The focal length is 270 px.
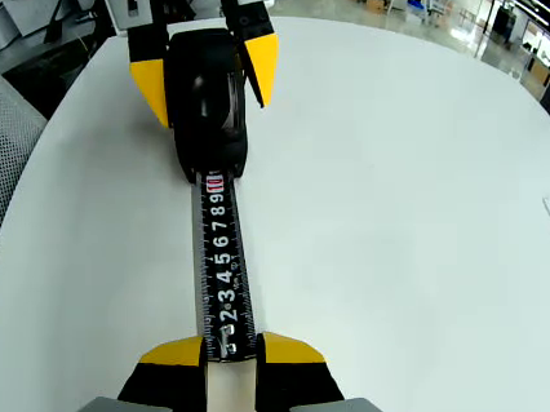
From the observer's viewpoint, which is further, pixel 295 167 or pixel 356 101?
pixel 356 101

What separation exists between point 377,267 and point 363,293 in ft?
0.06

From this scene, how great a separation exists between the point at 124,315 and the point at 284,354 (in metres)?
0.09

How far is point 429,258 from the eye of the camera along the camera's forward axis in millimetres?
160

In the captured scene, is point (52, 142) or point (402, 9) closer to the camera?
point (52, 142)

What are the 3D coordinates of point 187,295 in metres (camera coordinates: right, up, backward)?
(-0.045, -0.048, -0.134)

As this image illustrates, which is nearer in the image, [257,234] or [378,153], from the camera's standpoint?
[257,234]

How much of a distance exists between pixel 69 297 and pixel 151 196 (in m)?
0.09

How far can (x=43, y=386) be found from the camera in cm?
8.6

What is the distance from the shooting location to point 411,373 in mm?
119

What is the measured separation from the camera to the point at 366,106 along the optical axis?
24.1 cm

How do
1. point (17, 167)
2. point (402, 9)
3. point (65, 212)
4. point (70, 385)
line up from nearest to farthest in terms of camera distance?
point (70, 385), point (65, 212), point (17, 167), point (402, 9)

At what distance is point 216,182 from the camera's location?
0.17m

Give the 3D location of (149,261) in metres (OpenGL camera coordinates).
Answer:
(-0.071, -0.032, -0.141)

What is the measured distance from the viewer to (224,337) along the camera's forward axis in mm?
113

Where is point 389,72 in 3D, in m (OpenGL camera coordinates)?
(0.150, 0.164, -0.296)

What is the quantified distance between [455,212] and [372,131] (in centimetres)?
9.8

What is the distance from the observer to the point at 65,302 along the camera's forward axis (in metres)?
0.12

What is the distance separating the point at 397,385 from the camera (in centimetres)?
11.6

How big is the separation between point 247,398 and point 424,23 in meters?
4.74

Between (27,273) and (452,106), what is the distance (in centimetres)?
45.1

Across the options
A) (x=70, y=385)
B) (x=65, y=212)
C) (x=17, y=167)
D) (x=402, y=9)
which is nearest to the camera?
(x=70, y=385)

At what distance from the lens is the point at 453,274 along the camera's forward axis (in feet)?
0.51
